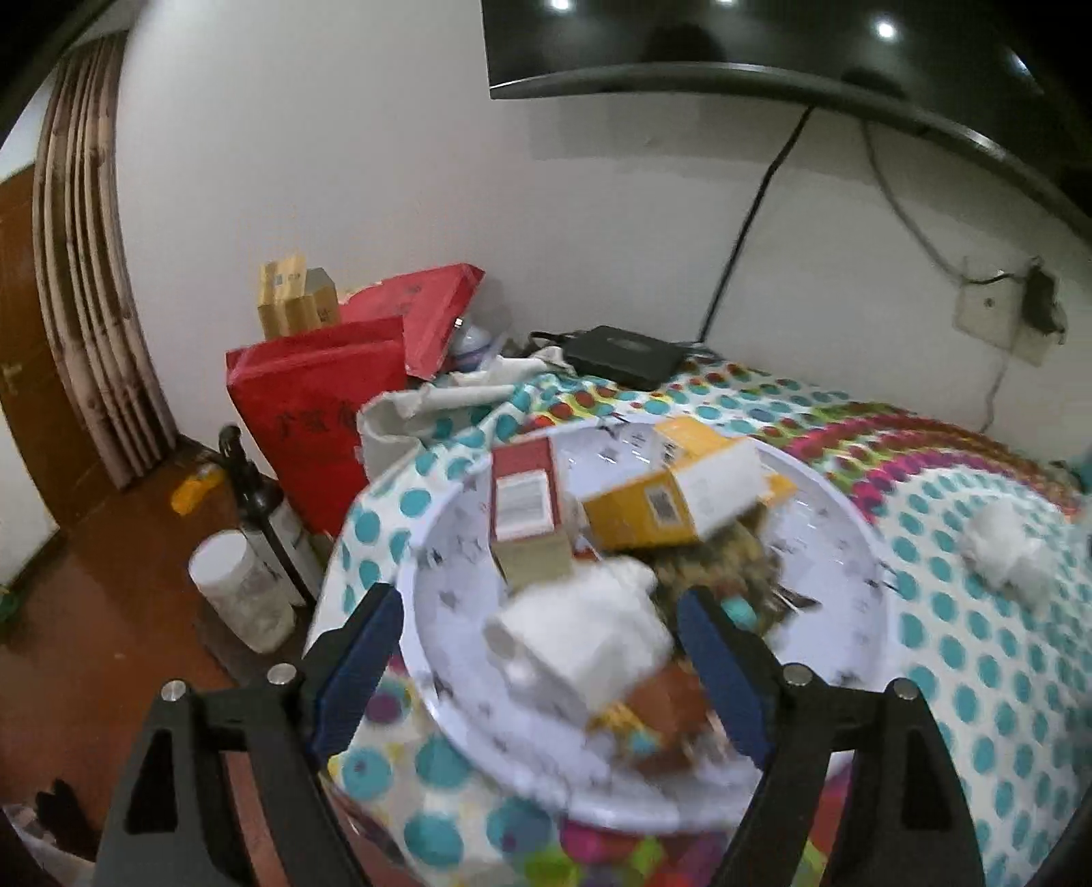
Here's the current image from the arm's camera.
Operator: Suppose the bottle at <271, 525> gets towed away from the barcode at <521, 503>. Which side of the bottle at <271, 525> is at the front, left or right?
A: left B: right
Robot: A
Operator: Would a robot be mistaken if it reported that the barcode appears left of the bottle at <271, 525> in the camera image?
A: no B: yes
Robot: B
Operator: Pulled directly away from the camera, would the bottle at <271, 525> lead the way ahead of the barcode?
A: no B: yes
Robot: B
